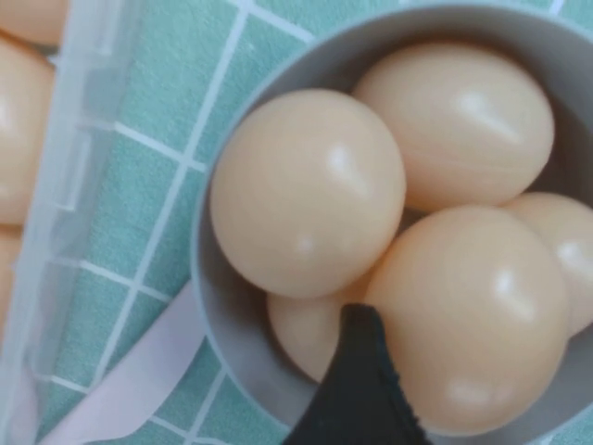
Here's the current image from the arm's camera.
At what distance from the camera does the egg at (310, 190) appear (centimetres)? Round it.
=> about 11 cm
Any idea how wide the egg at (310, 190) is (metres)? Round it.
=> about 0.04 m
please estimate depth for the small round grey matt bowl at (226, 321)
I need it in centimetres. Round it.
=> about 15 cm
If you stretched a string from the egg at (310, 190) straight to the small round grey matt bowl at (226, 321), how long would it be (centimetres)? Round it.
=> about 6 cm
